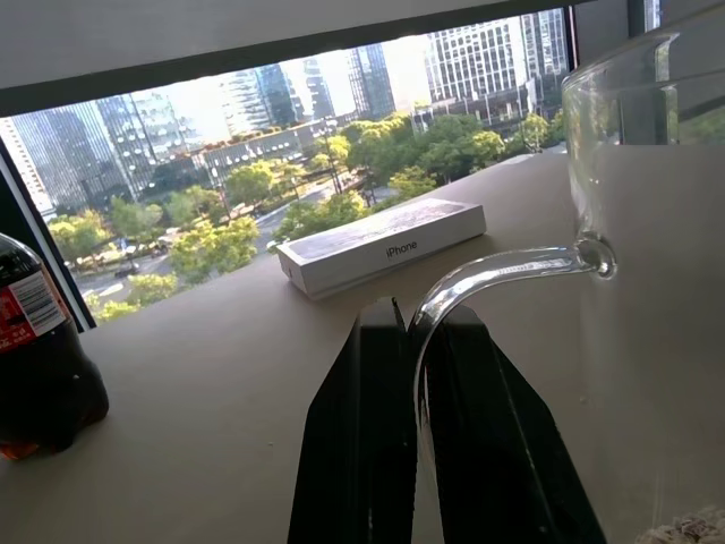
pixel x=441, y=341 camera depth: 8 centimetres.
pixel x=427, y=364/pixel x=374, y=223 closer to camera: Pixel x=427, y=364.
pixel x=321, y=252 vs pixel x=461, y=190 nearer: Pixel x=321, y=252.
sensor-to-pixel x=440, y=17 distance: 88 centimetres.
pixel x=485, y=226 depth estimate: 42 centimetres.
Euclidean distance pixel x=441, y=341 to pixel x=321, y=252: 31 centimetres.
